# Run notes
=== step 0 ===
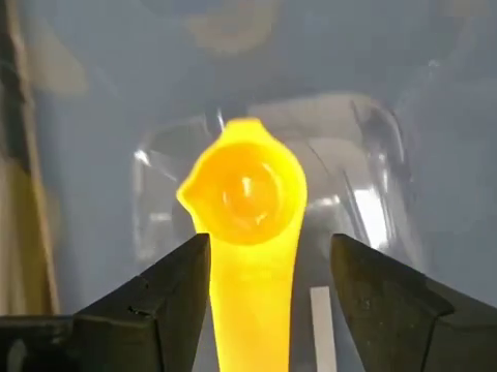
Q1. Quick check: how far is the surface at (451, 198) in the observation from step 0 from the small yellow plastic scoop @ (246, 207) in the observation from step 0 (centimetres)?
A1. About 10.3 centimeters

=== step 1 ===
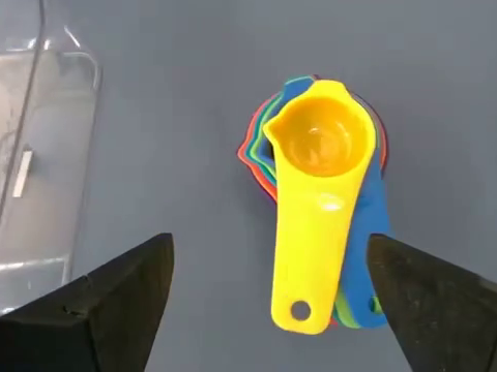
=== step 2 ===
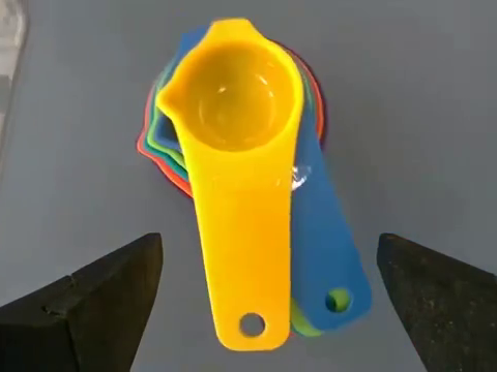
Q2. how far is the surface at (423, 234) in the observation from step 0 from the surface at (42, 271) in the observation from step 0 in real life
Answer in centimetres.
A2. About 20.4 centimeters

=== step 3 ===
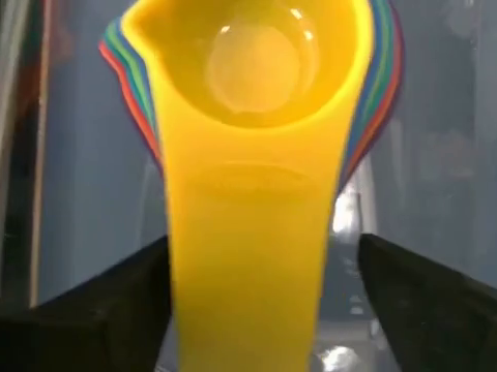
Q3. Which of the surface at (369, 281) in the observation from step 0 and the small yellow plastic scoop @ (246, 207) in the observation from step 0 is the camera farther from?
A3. The small yellow plastic scoop @ (246, 207) in the observation from step 0

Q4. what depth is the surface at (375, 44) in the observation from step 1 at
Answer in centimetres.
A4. About 28.1 centimeters

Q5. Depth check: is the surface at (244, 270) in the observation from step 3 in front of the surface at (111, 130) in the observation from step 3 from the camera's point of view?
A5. Yes

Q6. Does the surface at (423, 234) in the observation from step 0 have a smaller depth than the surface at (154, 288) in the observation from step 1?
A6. No

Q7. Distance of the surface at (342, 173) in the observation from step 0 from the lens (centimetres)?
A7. About 17.5 centimeters

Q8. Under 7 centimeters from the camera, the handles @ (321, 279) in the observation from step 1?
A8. No

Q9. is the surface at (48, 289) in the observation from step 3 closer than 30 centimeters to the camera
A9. Yes

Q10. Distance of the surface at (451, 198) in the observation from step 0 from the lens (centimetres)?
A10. About 16.8 centimeters

